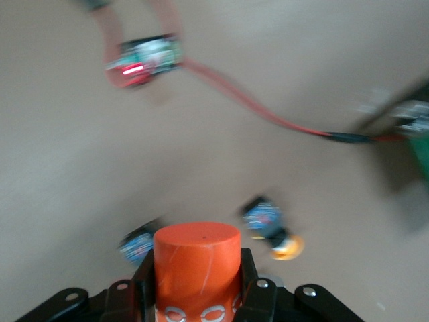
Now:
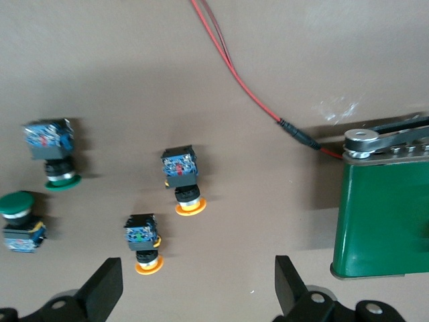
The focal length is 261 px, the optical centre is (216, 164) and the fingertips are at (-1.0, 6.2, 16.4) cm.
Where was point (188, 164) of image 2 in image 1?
[270, 210]
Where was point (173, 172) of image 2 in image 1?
[260, 224]
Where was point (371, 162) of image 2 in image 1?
out of view
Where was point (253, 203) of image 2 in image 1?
[340, 217]
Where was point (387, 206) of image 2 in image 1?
out of view
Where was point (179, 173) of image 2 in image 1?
[266, 221]
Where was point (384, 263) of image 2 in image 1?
out of view
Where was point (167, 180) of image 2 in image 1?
[258, 233]
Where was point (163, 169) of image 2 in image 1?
[249, 225]
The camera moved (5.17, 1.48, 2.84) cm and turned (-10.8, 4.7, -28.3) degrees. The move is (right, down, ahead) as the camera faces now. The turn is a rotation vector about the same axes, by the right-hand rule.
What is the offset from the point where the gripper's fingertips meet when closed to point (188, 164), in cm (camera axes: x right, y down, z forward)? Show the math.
In image 1: (270, 210)
Lens distortion: small
Without the rotation = (270, 210) rotated by (10.8, -4.7, 28.3) degrees = (232, 176)
Disparity in x = 232 - 188 = 44 px
Pixels from centre = 232 - 216 = 16 px
Depth = (focal length × move right - pixels from centre × move ahead) / disparity = (261 × 5.17 - 16 × 2.84) / 44 = (1349.37 - 45.44) / 44 = 1303.93 / 44 = 29.6 cm
Right of the camera = (x - centre x) × depth / focal length = (188 - 216) × 29.6 / 261 = -3.2 cm
Down from the camera = (y - centre y) × depth / focal length = (164 - 164) × 29.6 / 261 = 0.0 cm
From the fingertips = (right, down, depth) - fingertips = (-3.2, 0.0, 29.6) - (-1.0, 6.2, 16.4) = (-2.2, -6.2, 13.2) cm
Between the fingers? no
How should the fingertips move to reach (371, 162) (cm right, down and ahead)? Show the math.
In image 1: out of view, so can't triangulate
Estimated depth ≈ 24.0 cm
Right of the camera ≈ 14.4 cm
Down from the camera ≈ -0.1 cm
From the fingertips = (right, down, depth) - fingertips = (14.4, -0.1, 24.0) - (-1.0, 6.2, 16.4) = (15.4, -6.3, 7.6) cm
Between the fingers? no
